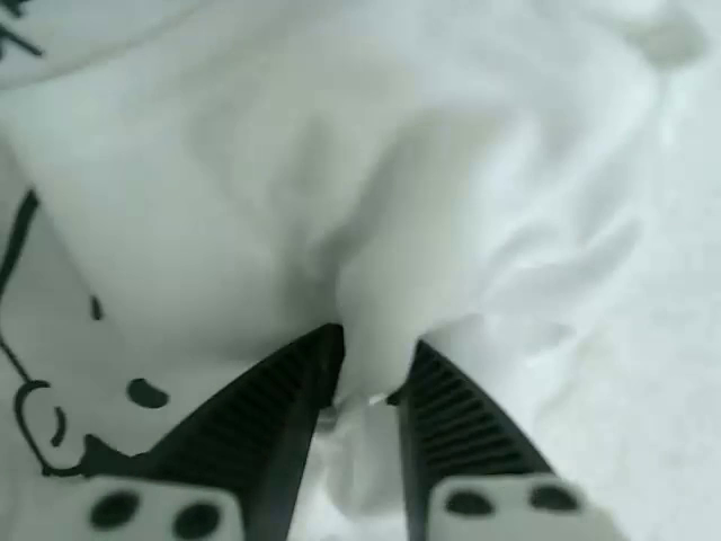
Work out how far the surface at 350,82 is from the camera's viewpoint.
12.6 centimetres

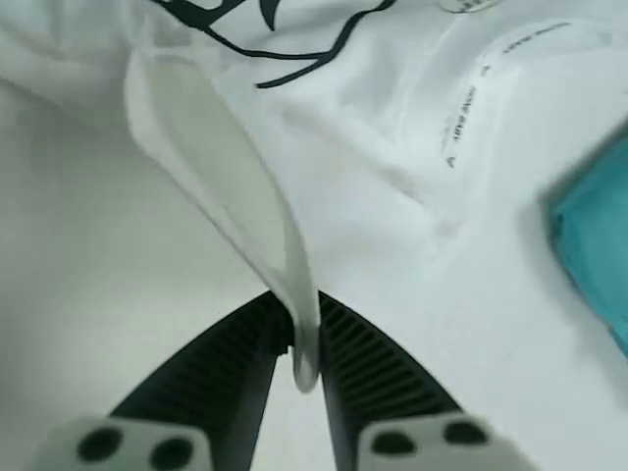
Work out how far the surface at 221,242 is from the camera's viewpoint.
20.7 centimetres

